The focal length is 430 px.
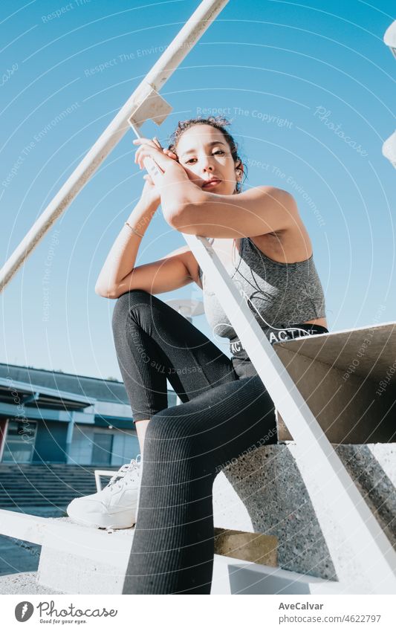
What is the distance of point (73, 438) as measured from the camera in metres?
8.98

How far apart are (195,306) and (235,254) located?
0.80 m

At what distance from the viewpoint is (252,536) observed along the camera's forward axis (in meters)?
0.56

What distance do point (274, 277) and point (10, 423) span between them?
8.34 metres

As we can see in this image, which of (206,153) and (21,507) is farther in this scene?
(21,507)

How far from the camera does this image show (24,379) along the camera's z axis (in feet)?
30.7

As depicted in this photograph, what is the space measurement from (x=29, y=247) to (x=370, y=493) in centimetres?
109

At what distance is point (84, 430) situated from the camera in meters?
8.91

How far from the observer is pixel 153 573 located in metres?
0.41

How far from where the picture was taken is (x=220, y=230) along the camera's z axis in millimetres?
707

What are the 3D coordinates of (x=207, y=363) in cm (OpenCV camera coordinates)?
(2, 9, 83)

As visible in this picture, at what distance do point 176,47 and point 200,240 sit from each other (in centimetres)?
47

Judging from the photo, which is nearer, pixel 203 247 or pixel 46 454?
pixel 203 247

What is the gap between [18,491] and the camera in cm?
625

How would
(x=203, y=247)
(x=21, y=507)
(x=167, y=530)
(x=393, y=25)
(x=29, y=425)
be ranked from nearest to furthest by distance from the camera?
(x=167, y=530) → (x=393, y=25) → (x=203, y=247) → (x=21, y=507) → (x=29, y=425)

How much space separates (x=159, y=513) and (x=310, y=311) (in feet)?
1.60

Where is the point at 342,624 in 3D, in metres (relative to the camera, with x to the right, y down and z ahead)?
(0.15, 0.32, 0.44)

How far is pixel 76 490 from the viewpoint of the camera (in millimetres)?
6352

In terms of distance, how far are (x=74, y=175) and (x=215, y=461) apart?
0.86 meters

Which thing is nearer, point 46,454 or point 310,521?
point 310,521

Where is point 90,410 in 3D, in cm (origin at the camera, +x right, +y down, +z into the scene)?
(-213, 188, 840)

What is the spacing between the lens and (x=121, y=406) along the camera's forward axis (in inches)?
375

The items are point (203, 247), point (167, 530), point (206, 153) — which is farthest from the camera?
point (206, 153)
